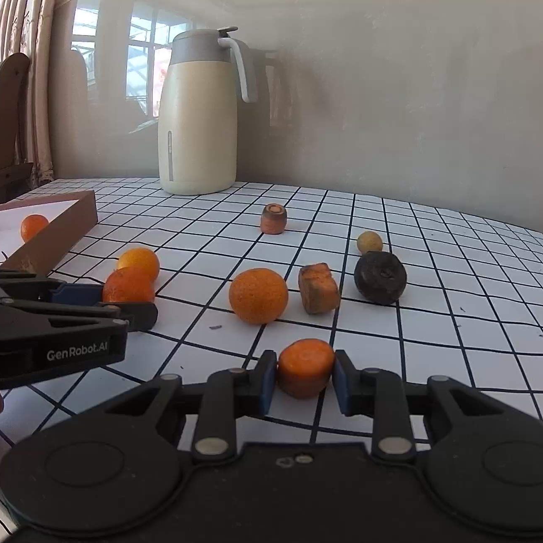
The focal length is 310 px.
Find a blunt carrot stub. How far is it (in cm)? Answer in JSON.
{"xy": [306, 368], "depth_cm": 13.0}
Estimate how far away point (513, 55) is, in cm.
34.1
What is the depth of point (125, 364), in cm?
16.3
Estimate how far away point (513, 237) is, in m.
0.419
